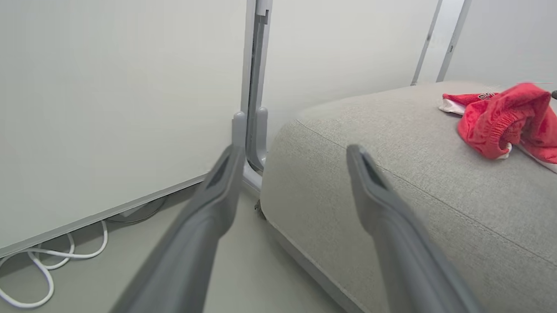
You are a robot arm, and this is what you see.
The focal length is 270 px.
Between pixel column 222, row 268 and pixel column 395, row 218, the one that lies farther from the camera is pixel column 222, row 268.
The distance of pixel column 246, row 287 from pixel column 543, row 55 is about 54.3 inches.
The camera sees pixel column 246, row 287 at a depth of 22.6 inches.
